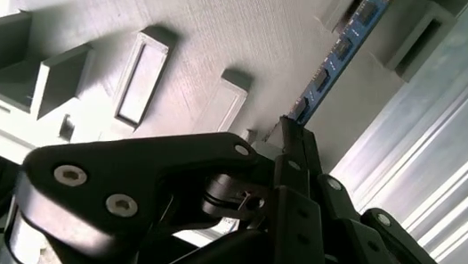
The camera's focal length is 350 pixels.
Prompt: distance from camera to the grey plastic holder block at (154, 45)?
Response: About 18.2 centimeters from the camera.

